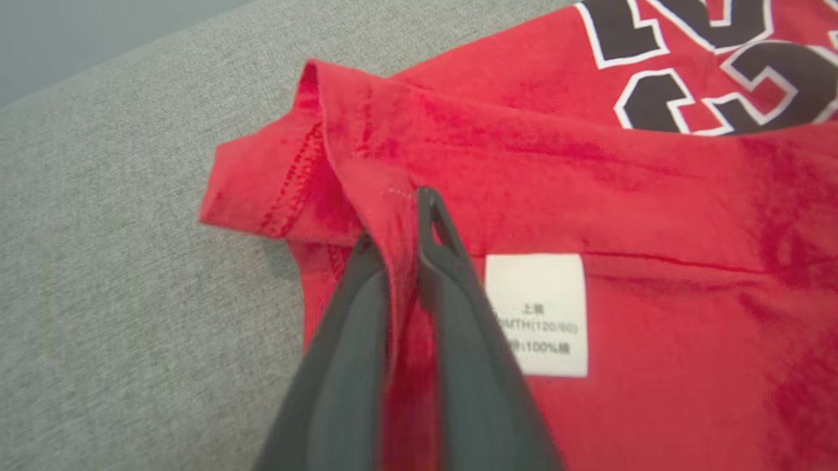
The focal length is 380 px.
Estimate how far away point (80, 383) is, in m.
0.109
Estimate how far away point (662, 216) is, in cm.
11.1
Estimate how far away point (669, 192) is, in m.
0.115
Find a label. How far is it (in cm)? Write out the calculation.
Position in the image: (536, 313)
Edge pixels: (535, 254), (538, 375)
Size in the image = sqrt((538 - 535)^2 + (375 - 254)^2) = 121 px
Real size: about 3.0 cm
Distance from the camera = focal length * real size / size in the image = 380 * 3.0 / 121 = 9.4 cm
